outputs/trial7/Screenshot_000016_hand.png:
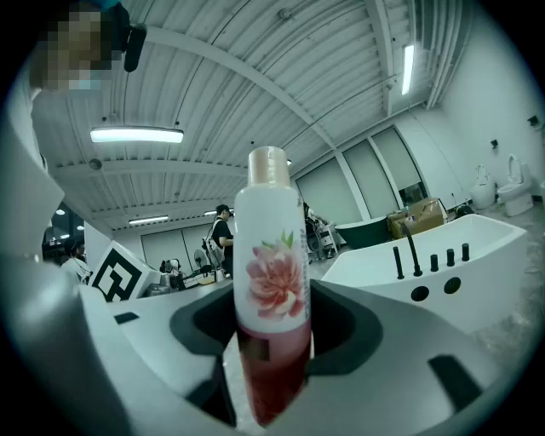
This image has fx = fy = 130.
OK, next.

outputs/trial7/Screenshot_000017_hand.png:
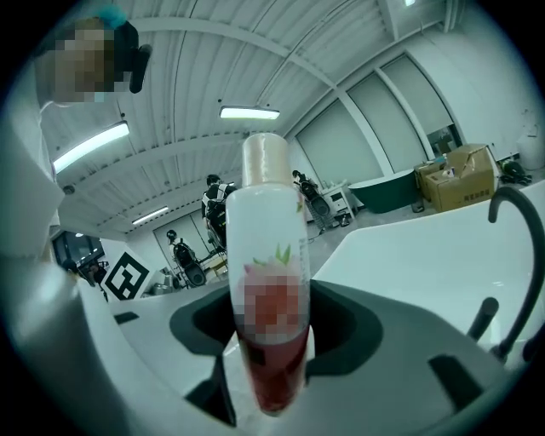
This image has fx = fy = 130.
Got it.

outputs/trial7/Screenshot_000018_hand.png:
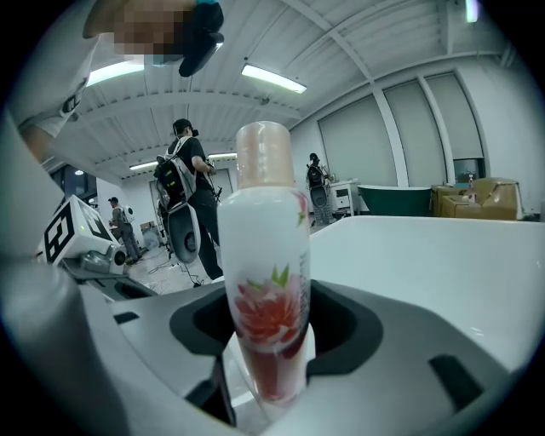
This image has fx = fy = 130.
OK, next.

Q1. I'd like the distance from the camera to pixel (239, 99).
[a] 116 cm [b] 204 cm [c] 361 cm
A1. [b]

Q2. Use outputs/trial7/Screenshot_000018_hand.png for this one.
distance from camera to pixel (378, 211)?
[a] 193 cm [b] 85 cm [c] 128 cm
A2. [a]

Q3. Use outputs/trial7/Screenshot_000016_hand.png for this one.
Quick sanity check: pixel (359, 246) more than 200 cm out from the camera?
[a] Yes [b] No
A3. [a]

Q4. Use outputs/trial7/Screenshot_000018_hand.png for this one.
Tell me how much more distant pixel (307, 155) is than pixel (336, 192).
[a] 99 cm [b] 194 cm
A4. [a]

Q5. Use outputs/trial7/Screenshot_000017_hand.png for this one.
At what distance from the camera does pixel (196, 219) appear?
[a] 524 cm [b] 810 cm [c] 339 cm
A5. [a]

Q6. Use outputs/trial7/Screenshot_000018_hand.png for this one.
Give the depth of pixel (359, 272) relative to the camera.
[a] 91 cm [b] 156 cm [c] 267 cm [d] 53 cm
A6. [d]

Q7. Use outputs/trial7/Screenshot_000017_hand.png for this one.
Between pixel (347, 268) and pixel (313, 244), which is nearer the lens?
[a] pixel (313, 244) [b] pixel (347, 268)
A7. [b]

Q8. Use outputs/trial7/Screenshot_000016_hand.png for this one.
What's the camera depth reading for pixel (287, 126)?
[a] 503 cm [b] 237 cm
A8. [b]

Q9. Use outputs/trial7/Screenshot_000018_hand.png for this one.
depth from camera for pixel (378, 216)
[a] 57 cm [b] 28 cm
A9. [a]

